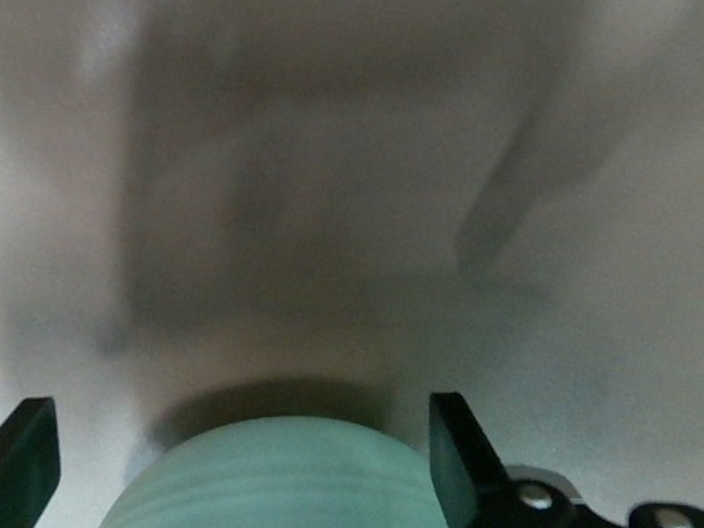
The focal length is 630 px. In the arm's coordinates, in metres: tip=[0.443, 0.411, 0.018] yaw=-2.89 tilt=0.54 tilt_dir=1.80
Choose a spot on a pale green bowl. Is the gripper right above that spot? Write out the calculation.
Pale green bowl: at (286, 488)
Going straight down, the gripper lands at: (246, 401)
Gap right in the image ≈ 0.009 m
Gap up in the image ≈ -0.008 m
Image right, in the arm's axes = (cos(yaw), sin(yaw)) = (cos(-2.89), sin(-2.89)) = (-0.969, -0.249)
Image up, in the arm's axes = (-sin(yaw), cos(yaw)) = (0.249, -0.969)
Move = gap right × image right + gap up × image up = 0.009 × (-0.969, -0.249) + (-0.008) × (0.249, -0.969) = (-0.011, 0.006) m
Target = tip + move = (0.443, 0.411) + (-0.011, 0.006) = (0.432, 0.417) m
Distance to move = √((-0.011)² + 0.006²) = 0.013 m
Lined up (within 0.02 m)? 0.013 < 0.02, so yes
